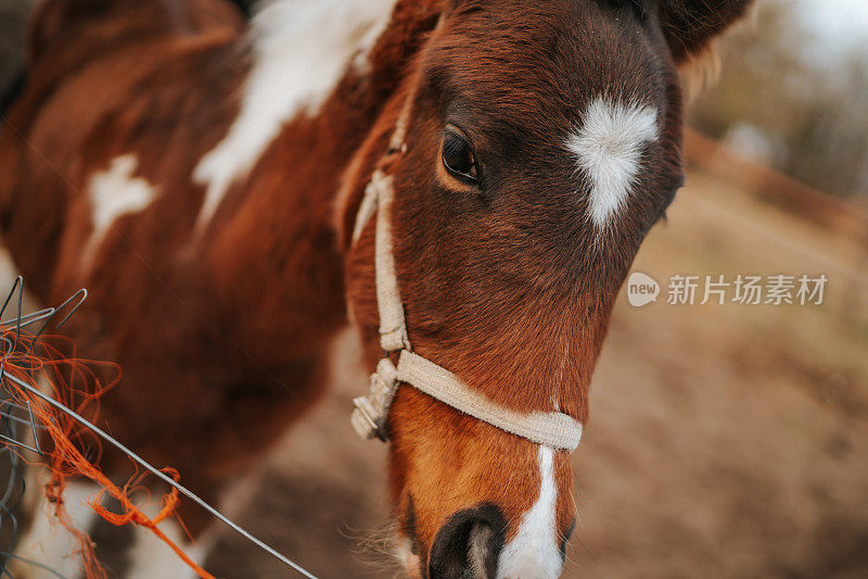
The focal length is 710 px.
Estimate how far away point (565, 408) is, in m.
0.48
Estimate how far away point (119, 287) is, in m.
0.71
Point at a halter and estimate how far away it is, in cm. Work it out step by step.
Position in the image: (423, 366)
Endpoints: (358, 213), (553, 448)
Size in pixels = sqrt((553 - 358)**2 + (448 - 213)**2) = 305 px
Actual size ~ 23.0 cm
Depth = focal length * actual size / size in pixels = 710 * 23.0 / 305 = 53.5 cm
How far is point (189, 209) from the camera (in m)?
0.74
